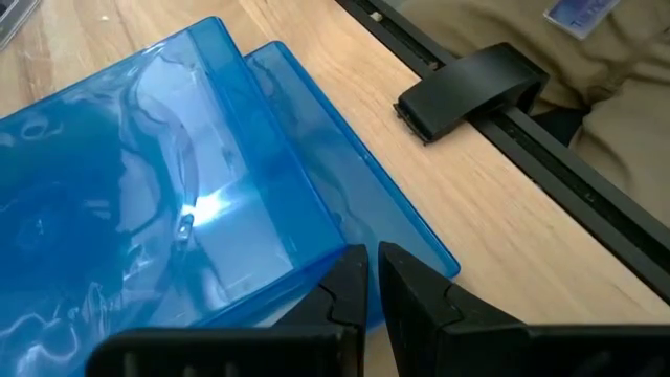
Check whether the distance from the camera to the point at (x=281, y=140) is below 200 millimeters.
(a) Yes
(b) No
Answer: a
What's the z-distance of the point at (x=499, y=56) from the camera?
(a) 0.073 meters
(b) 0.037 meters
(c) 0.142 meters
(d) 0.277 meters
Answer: c
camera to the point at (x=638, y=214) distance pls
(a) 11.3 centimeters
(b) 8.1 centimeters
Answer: a
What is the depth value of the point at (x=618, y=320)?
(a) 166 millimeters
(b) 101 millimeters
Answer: b
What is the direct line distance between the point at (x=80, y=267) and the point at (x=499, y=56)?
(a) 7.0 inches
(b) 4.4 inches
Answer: a
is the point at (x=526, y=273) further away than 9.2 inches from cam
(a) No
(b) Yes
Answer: a
